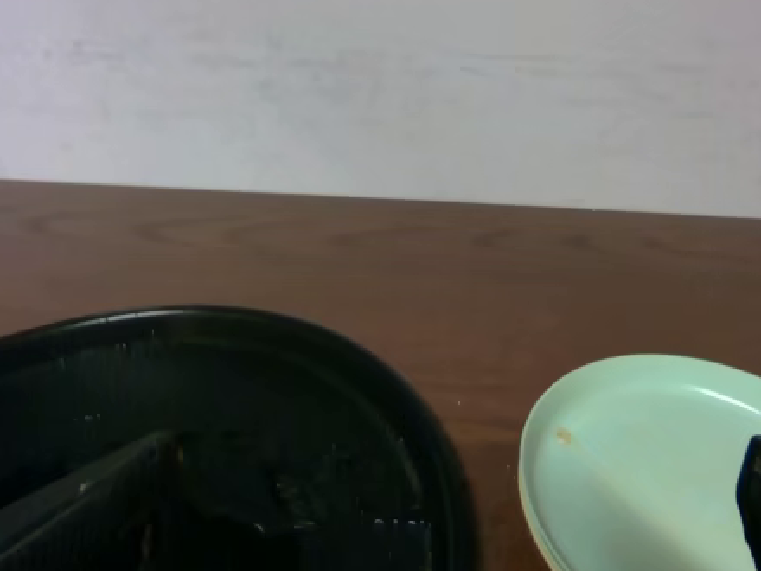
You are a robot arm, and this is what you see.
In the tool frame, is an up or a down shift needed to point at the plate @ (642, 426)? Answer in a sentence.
The gripper should go down.
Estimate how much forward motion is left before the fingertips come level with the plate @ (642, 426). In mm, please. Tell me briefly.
188 millimetres more.
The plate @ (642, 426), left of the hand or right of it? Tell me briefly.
Looks like right.
